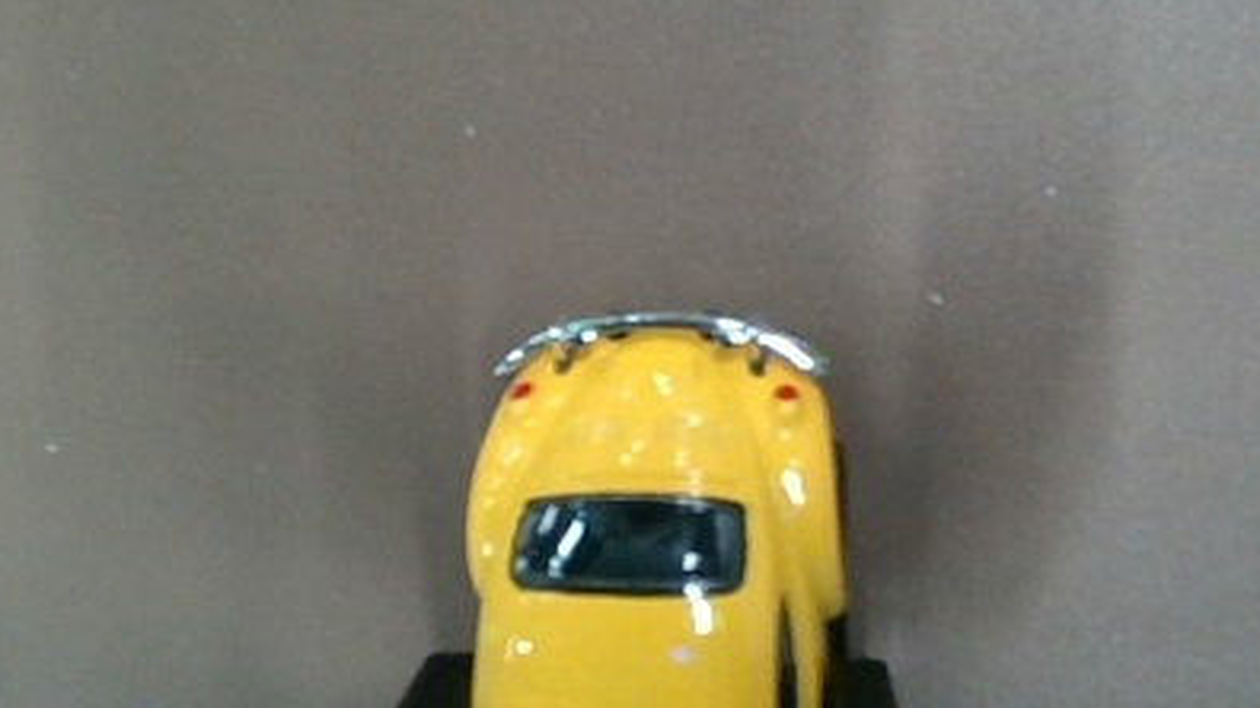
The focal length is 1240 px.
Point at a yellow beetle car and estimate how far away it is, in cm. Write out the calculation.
Location: (652, 531)
Opposite edges: (474, 677), (825, 674)
Apparent size = sqrt((825 - 474)^2 + (677 - 674)^2) = 351 px
True size ≈ 3.9 cm
Distance from the camera = focal length * true size / apparent size = 1240 * 3.9 / 351 = 13.8 cm
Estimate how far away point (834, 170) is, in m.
0.16
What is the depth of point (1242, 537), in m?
0.16
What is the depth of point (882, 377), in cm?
16.0
